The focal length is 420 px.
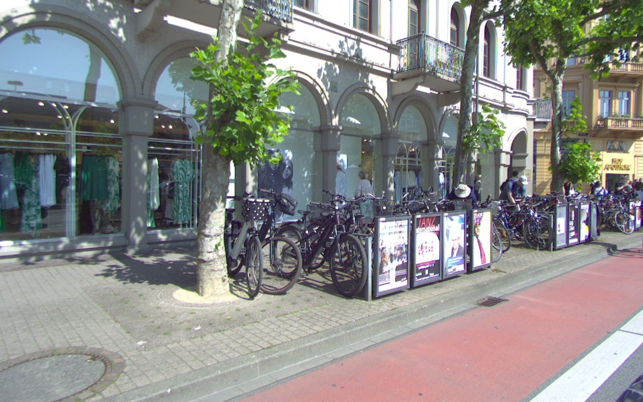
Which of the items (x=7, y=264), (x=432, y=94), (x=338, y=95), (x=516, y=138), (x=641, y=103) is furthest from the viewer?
(x=641, y=103)

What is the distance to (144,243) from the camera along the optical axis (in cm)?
766

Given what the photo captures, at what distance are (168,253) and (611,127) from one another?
119 feet

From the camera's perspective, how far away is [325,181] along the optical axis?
35.9 feet

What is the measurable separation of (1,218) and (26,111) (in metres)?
4.80

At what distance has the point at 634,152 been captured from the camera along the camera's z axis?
3429 cm

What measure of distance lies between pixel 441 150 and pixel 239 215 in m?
10.4

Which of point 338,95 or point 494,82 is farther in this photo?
point 494,82

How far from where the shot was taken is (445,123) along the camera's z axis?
1440cm

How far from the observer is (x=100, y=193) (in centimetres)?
802

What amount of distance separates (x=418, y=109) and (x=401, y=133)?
1436 millimetres

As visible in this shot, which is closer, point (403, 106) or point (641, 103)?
point (403, 106)

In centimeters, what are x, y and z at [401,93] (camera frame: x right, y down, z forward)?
(238, -310, 1249)

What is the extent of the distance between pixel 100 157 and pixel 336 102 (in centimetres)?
577

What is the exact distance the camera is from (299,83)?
4750 millimetres

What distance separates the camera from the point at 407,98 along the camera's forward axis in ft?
42.3

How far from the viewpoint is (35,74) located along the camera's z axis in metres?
6.81

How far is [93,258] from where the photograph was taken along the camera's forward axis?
696 centimetres

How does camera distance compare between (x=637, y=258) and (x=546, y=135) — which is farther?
(x=546, y=135)

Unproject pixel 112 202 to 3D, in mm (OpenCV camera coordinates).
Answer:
(-4125, 28, 8097)

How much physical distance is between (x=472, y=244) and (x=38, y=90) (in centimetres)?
815

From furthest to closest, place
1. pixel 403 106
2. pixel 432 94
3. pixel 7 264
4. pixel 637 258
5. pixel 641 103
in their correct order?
1. pixel 641 103
2. pixel 432 94
3. pixel 403 106
4. pixel 637 258
5. pixel 7 264

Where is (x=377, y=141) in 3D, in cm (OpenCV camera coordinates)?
(171, -176, 1276)
